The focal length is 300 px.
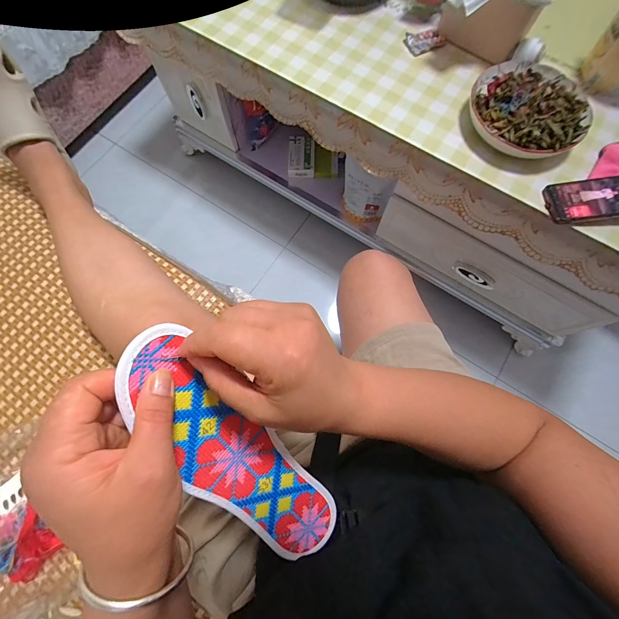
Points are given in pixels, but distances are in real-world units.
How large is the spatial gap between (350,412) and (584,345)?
1.22 m

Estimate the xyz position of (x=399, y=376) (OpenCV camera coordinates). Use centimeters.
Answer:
(7.6, 5.6, 25.3)

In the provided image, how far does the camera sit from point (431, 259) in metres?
0.86

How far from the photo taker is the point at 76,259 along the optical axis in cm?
46.4

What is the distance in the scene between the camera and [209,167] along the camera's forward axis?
1200mm

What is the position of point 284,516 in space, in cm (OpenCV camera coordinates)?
(-2.2, 18.4, 26.6)

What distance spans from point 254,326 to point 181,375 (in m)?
0.07

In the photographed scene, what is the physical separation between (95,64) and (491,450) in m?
1.54

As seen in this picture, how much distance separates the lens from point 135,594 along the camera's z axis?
17.2 centimetres

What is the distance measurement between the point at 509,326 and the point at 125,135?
1545mm

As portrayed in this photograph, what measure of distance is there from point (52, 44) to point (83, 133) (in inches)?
11.73

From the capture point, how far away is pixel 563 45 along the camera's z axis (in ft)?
2.13

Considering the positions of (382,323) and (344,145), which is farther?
(344,145)

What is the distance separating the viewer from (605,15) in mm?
566

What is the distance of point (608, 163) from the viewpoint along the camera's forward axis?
55.6 centimetres

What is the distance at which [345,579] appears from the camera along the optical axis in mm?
248

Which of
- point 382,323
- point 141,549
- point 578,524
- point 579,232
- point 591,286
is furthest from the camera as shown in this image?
point 591,286

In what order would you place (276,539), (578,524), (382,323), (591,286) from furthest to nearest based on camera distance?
1. (591,286)
2. (382,323)
3. (276,539)
4. (578,524)

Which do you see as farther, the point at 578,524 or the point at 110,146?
the point at 110,146

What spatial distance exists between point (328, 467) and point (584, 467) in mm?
233

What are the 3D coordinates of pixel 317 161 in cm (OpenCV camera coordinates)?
(2.5, -46.7, 94.9)

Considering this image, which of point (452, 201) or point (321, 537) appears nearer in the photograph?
point (321, 537)

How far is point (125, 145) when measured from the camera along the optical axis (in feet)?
3.89
